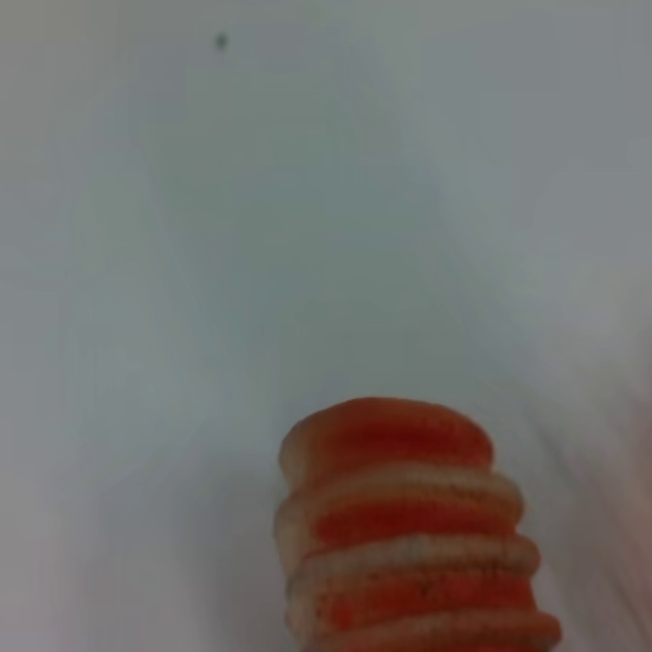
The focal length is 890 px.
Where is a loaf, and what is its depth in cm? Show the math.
Location: (408, 535)
Opposite edges: (274, 524), (518, 524)
Span in pixels = 518 - 274 = 244 px
True span ≈ 5.7 cm
Depth = focal length · true span / span in pixels = 890 · 5.7 / 244 = 20.8 cm
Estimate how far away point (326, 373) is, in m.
0.260
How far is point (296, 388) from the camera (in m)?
0.255
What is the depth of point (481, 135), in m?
0.327
